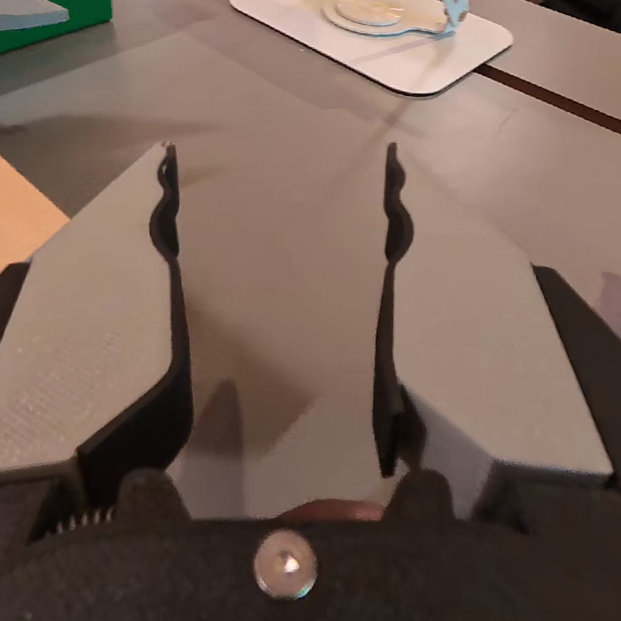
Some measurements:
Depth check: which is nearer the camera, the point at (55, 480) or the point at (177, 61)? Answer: point at (55, 480)
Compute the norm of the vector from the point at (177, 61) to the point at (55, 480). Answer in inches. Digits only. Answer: 15.3
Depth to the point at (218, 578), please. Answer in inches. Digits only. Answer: 2.2
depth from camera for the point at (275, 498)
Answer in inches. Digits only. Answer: 8.4
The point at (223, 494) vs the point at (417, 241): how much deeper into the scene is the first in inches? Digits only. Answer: 4.5
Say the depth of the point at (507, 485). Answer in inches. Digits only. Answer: 2.7
